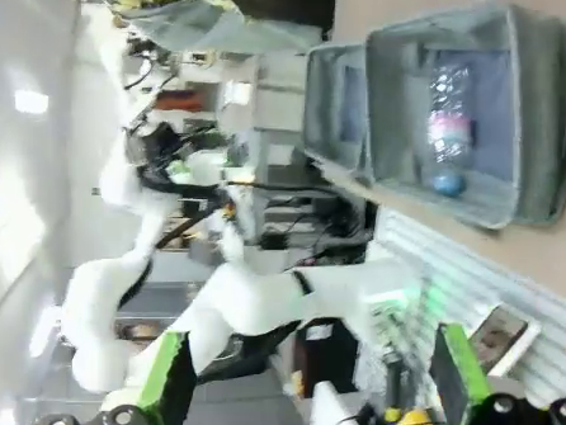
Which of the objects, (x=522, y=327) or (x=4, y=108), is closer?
(x=522, y=327)

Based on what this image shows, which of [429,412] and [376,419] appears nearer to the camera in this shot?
[429,412]

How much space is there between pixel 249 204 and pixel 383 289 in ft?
4.916

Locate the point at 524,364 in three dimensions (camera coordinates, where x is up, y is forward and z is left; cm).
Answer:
(-23.4, 60.5, -36.6)

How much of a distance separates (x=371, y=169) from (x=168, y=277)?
218.76 inches

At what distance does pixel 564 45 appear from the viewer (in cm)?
37.2

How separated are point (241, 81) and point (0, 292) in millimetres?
2681

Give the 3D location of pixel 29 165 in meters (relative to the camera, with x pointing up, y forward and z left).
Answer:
(0.457, 4.051, 2.513)

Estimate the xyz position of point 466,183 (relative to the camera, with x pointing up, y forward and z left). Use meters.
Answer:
(0.037, 0.549, -0.233)

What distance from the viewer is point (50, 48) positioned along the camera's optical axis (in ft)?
14.737

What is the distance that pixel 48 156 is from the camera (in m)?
4.657

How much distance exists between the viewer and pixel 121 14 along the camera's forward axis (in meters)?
1.175

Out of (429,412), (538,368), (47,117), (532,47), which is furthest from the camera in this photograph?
(47,117)

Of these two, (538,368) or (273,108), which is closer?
(538,368)

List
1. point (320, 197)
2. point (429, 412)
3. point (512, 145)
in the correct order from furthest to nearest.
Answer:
point (320, 197) > point (429, 412) > point (512, 145)

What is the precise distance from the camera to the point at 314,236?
2571 millimetres

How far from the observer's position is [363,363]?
109.2cm

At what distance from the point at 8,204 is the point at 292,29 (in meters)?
3.319

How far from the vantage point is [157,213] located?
3.087 feet

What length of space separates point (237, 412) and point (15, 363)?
2.002 m

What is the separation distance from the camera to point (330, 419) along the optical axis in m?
1.029

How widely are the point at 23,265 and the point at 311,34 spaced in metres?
3.814

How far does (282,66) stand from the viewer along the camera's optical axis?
324.1cm
